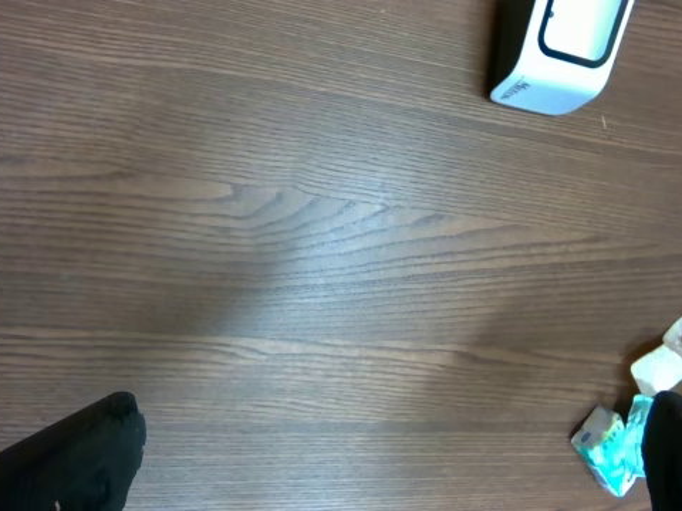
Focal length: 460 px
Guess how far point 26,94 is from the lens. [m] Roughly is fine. Close to 0.34 m.
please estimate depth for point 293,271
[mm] Its depth is about 390 mm.
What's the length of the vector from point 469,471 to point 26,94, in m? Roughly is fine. Roughly 0.48 m in a straight line.
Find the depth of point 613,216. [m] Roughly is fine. The depth is 0.46 m.
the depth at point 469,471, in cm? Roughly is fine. It's 43 cm away.
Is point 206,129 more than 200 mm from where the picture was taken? yep
